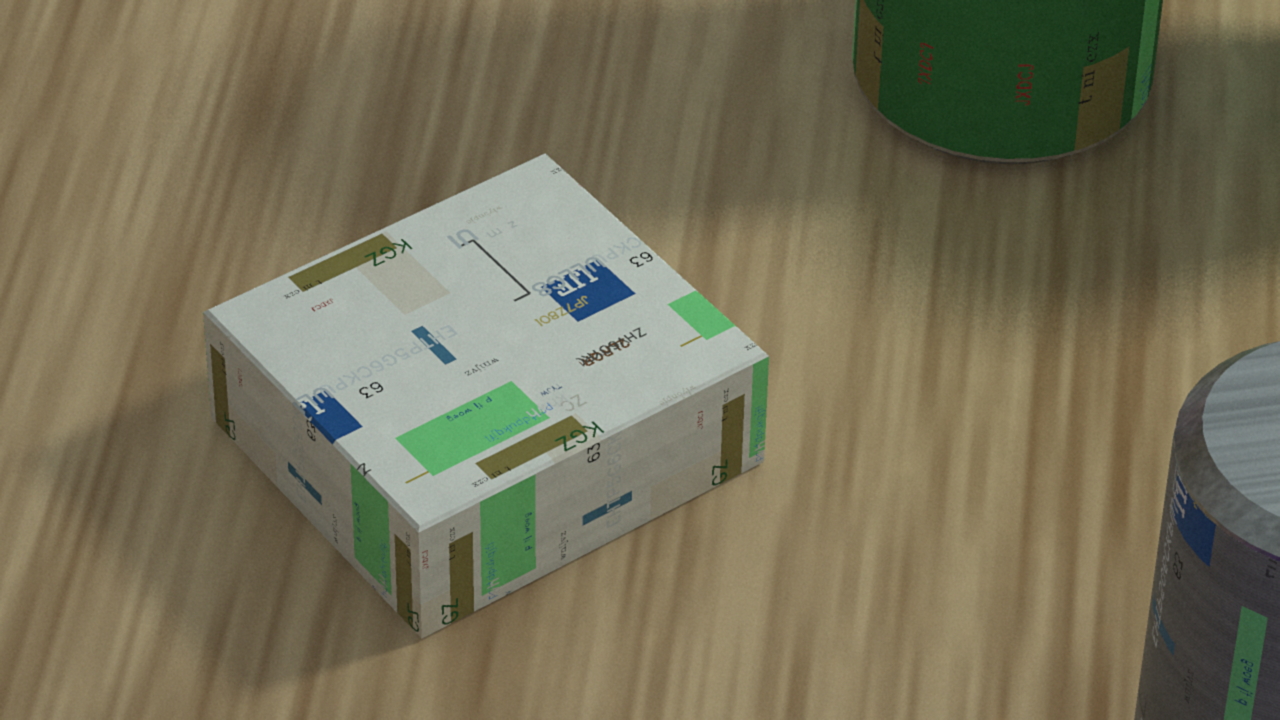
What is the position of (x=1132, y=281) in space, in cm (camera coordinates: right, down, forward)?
(10.3, -1.6, 89.6)

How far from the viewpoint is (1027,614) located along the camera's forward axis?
0.825 meters

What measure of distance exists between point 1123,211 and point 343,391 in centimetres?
18.6

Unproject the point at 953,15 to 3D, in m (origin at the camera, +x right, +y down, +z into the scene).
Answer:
(0.065, -0.072, 0.894)

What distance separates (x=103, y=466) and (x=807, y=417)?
14.1 centimetres

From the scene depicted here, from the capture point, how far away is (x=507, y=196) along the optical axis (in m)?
0.866

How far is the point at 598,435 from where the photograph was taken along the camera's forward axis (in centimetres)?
81.6

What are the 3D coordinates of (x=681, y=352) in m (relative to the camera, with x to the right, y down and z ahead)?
(0.008, -0.001, 0.833)

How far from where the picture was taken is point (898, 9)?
90.4 cm

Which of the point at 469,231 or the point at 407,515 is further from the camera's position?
the point at 469,231

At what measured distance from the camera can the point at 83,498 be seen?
0.845 metres

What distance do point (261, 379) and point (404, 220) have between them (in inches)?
2.01

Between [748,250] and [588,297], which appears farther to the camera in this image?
[748,250]

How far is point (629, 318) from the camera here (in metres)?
0.840

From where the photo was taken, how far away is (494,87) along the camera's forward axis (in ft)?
3.082

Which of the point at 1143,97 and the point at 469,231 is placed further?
the point at 1143,97

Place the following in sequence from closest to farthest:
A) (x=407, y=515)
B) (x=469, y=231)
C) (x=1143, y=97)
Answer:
(x=407, y=515), (x=469, y=231), (x=1143, y=97)

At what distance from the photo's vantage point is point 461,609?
0.820 metres

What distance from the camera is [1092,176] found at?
0.920 m

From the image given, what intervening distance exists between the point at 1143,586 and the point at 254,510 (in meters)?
0.175

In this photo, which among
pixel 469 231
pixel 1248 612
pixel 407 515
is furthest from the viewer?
pixel 469 231

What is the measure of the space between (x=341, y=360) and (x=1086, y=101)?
0.181 metres

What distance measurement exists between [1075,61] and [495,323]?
5.75 inches
